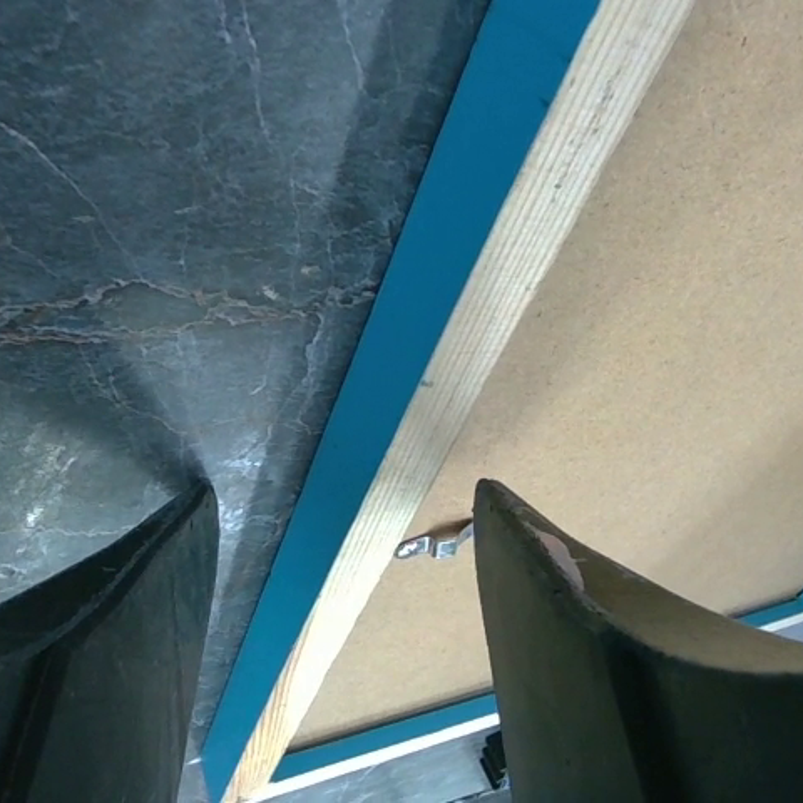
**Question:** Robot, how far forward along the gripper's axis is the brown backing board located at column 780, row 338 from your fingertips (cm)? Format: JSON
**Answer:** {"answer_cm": 5.0}

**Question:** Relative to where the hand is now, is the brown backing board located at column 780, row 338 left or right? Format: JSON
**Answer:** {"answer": "right"}

